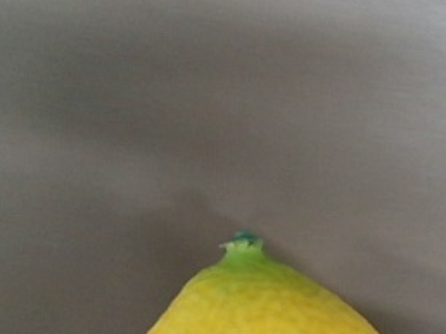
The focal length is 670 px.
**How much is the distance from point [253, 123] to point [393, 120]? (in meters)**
0.04 meters

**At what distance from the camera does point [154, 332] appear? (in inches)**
6 inches

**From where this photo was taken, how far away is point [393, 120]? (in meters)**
0.17 meters

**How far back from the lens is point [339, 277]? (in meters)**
0.18 meters

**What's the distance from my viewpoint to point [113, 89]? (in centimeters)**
18 centimeters

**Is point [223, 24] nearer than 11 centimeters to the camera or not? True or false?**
false

